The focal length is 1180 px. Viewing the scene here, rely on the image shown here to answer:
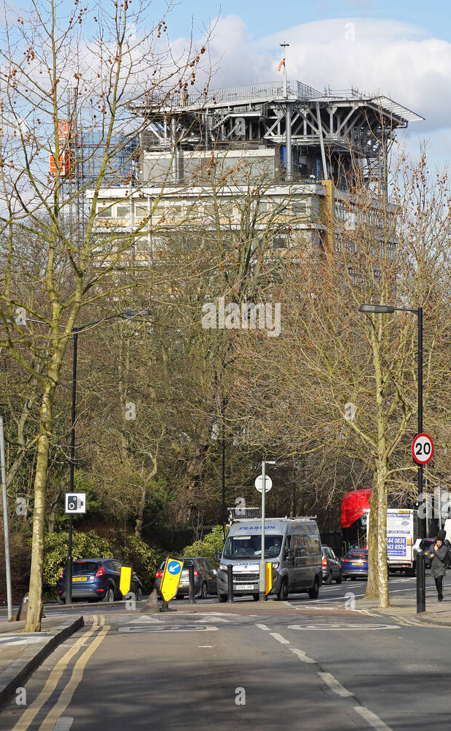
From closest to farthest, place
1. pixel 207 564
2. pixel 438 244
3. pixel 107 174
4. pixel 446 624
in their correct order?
pixel 107 174
pixel 446 624
pixel 438 244
pixel 207 564

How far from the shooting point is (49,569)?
1684 inches

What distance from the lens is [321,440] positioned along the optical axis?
113ft

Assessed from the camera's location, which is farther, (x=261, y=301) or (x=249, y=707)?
(x=261, y=301)

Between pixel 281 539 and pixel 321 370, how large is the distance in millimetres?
5252

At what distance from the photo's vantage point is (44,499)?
18551 mm

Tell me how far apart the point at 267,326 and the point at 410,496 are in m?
7.79

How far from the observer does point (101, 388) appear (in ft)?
162

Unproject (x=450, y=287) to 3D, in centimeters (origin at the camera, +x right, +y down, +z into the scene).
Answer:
(657, -228, 3439)

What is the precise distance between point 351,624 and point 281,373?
1370 cm

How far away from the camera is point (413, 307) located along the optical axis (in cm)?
3307

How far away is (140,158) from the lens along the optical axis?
19.4 meters

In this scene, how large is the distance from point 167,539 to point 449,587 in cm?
1353

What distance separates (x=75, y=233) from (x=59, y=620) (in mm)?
17744

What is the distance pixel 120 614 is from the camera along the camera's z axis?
28031 mm

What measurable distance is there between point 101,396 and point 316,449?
56.0 feet

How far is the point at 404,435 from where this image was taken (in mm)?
34771

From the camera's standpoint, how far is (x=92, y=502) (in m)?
49.2

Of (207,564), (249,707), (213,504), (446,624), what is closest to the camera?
(249,707)

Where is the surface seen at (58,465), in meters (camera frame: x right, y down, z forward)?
(-6.72, 4.02, 47.65)

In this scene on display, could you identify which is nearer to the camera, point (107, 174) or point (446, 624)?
point (107, 174)

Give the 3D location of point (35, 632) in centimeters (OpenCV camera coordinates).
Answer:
(-285, 402, 1786)

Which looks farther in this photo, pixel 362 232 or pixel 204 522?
pixel 204 522
